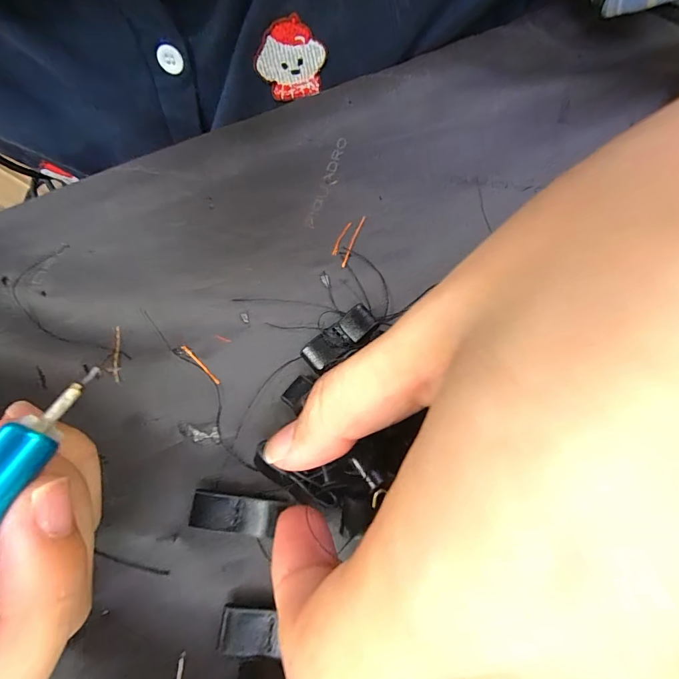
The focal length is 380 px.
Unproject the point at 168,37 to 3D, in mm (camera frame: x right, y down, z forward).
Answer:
(-82, -145, 181)

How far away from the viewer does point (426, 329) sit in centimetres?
6.8

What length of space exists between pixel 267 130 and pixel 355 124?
4.0cm

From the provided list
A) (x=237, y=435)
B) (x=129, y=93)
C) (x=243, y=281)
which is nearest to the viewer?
(x=237, y=435)

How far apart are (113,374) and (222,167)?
0.316ft

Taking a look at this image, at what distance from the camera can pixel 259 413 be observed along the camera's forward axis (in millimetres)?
124

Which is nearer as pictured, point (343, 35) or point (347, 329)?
point (347, 329)

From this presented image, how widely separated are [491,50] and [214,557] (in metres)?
0.249

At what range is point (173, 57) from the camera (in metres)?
0.188

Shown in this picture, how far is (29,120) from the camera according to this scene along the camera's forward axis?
0.611 ft

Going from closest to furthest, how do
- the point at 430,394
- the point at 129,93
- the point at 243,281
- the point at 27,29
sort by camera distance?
the point at 430,394, the point at 243,281, the point at 27,29, the point at 129,93

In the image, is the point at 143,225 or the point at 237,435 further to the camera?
the point at 143,225

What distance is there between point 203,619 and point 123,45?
0.241 meters

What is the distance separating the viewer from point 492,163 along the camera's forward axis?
164 millimetres

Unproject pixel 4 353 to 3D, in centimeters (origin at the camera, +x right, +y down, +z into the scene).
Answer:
(-11.9, 0.5, 13.4)

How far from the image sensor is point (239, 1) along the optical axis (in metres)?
0.159

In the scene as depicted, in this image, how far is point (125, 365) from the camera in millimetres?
130

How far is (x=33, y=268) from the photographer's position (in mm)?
146

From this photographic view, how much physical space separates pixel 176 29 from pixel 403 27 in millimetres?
107

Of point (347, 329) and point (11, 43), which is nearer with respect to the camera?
point (347, 329)

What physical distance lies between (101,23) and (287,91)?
0.287 ft

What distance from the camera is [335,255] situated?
14.8 cm

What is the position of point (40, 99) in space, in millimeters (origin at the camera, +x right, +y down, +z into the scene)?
(-146, -117, 184)
